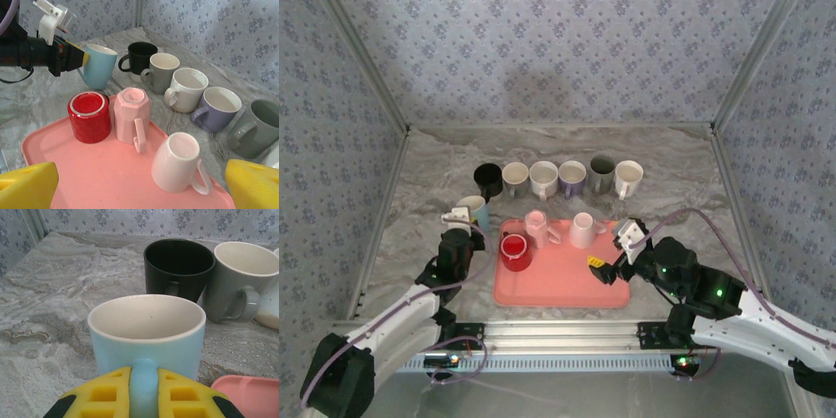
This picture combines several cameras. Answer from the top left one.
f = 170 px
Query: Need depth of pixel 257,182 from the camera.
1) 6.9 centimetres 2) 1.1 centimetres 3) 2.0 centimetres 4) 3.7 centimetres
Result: 1) 6.9 centimetres
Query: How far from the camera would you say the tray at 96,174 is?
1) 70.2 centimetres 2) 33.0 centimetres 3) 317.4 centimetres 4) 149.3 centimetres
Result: 2) 33.0 centimetres
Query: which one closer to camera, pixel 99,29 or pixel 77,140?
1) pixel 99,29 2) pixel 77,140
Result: 2) pixel 77,140
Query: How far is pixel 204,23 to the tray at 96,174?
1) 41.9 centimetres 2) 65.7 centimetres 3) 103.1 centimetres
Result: 2) 65.7 centimetres
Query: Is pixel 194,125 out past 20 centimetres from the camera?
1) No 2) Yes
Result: 2) Yes
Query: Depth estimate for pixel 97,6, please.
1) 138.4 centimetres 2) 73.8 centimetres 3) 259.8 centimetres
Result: 2) 73.8 centimetres
